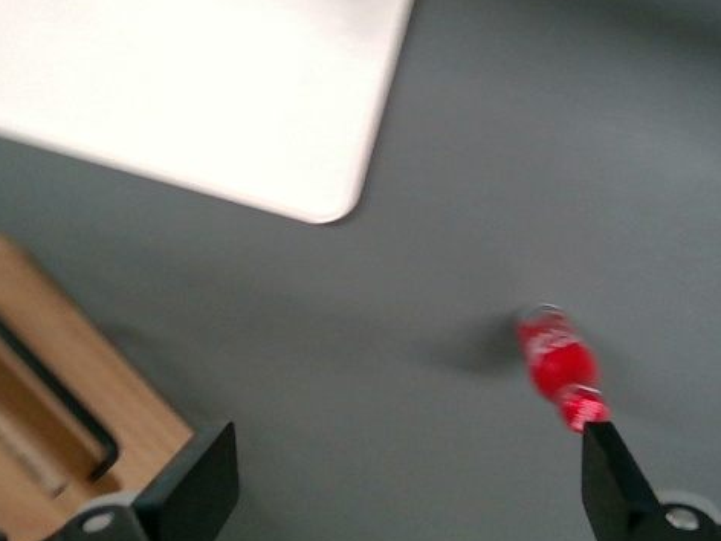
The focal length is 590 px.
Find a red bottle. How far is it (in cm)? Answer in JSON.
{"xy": [559, 367], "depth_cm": 44.4}
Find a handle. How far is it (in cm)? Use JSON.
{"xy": [45, 376], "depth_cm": 46.1}
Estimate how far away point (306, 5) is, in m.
0.54
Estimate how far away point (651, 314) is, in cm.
57.6
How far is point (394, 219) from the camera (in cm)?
56.6
